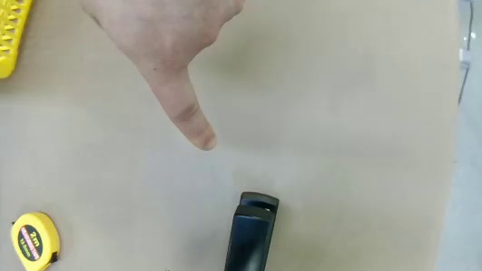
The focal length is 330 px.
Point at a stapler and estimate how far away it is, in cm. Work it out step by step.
Pixel: (245, 264)
Opposite edges: (226, 260), (264, 268)
Size in pixels = √((264 − 226)² + (268 − 260)²) = 39 px
Actual size ≈ 2.9 cm
Distance from the camera = focal length × actual size ÷ size in pixels = 330 × 2.9 ÷ 39 = 24.5 cm
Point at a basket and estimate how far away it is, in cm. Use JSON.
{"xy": [3, 8], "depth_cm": 23.3}
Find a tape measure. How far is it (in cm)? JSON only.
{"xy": [34, 243], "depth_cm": 28.0}
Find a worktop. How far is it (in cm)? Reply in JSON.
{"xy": [352, 90], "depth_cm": 27.0}
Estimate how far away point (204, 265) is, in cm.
28.8
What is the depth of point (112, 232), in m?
0.293
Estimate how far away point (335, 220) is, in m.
0.277
